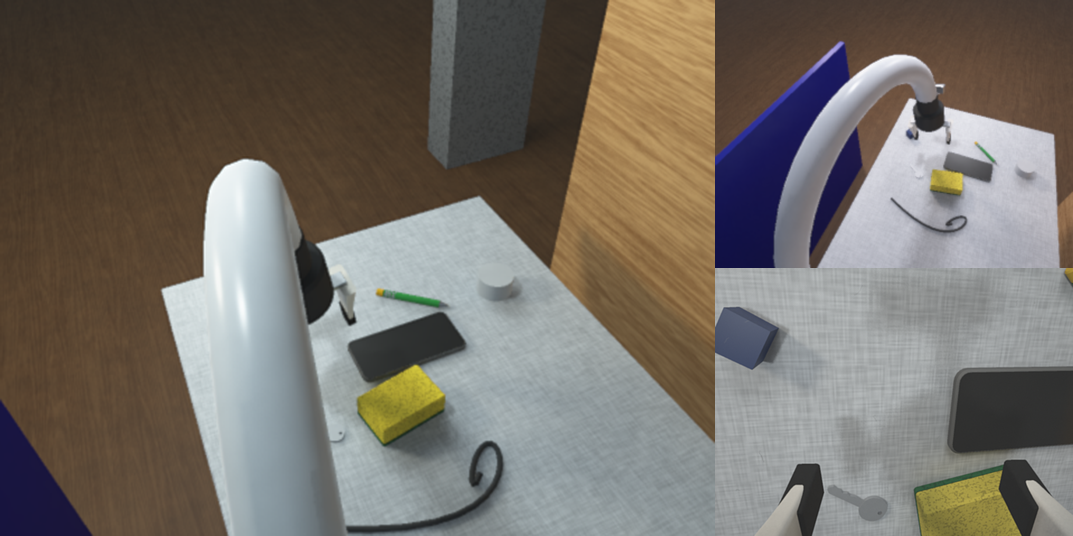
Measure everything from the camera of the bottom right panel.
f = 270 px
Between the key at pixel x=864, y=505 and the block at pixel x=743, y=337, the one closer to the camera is the block.
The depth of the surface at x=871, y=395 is 7.9 inches.
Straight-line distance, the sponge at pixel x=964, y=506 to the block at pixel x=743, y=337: 7.6 inches.
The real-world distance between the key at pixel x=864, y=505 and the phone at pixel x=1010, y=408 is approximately 5.7 inches.
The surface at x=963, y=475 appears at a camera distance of 9.5 inches.
